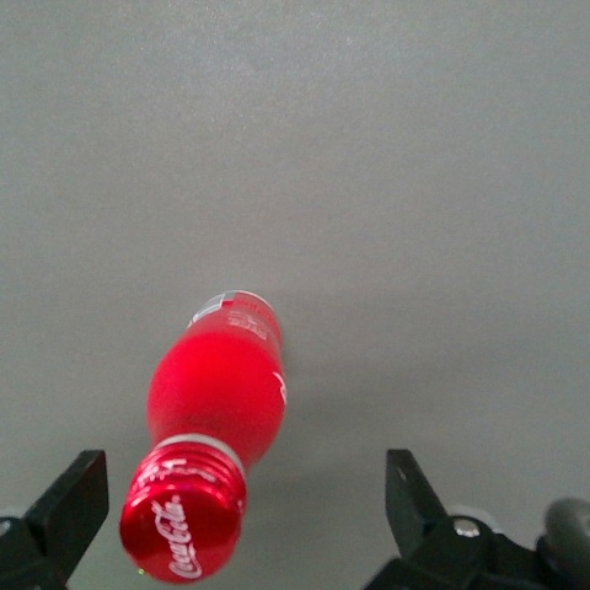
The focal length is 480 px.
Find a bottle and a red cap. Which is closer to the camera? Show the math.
Bottle: pixel (218, 396), depth: about 13.7 cm
Red cap: pixel (184, 504), depth: about 9.4 cm
Compare the depths: 9.4 < 13.7
Answer: red cap
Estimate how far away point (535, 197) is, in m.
0.279
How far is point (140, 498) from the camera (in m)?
0.095
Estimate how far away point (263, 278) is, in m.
0.282
